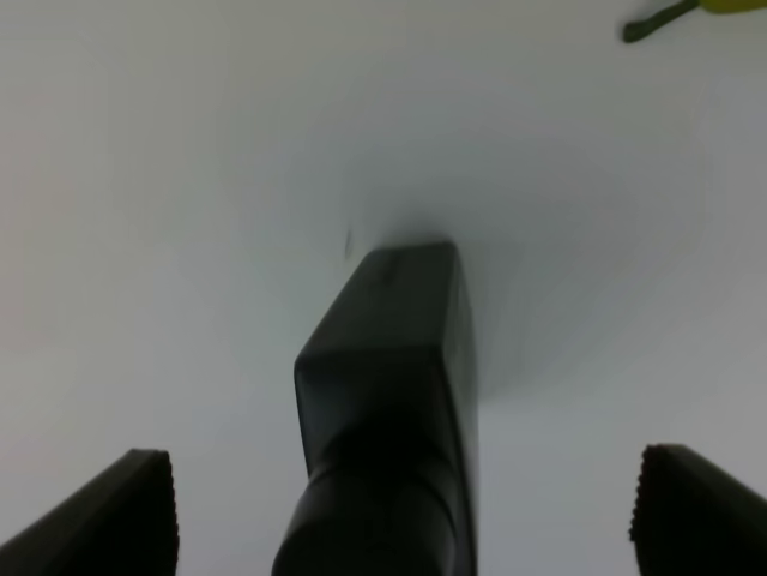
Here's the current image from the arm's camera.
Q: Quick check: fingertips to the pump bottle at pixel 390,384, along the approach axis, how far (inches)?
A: 1.0
